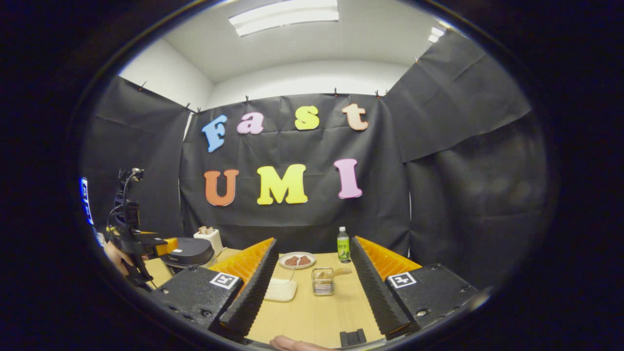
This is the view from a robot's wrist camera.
Q: Depth reading at point (206, 271) (centimeters)?
A: 6.6
Q: What distance separates point (426, 174) from the camera (centimeters)?
A: 80.2
Q: What is the depth value of point (225, 209) (centimeters)?
A: 99.4
